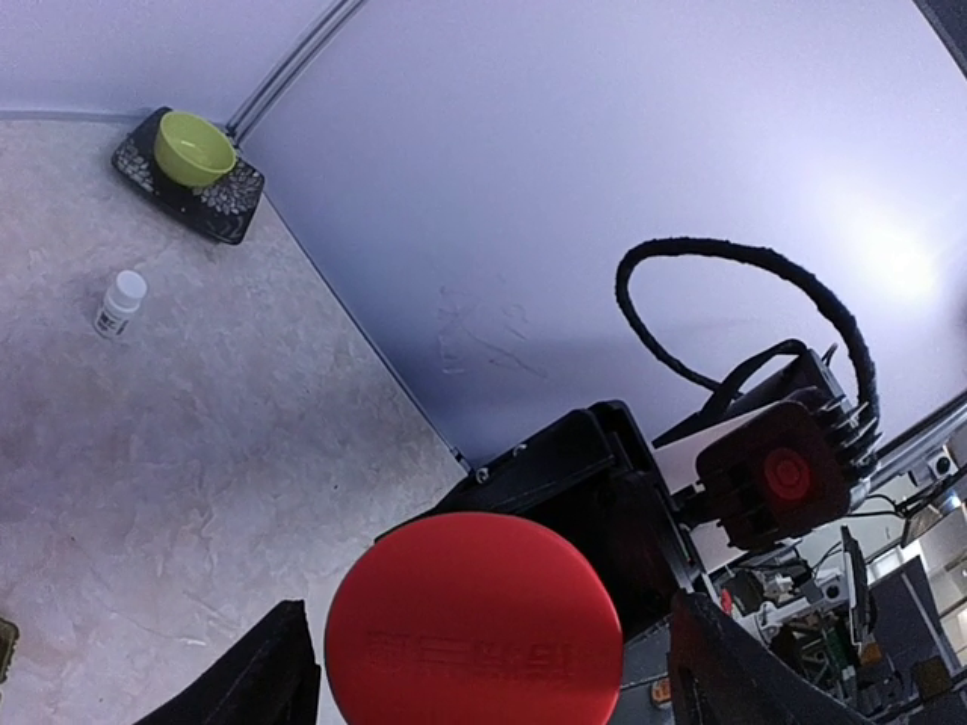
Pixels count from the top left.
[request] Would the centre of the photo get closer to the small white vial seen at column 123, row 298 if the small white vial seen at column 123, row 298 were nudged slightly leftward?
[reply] no
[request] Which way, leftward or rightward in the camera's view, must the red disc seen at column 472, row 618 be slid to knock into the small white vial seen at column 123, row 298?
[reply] leftward
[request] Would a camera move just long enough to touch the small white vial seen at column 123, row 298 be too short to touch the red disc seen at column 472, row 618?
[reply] no
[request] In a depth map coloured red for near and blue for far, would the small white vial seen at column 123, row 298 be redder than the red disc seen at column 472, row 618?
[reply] no
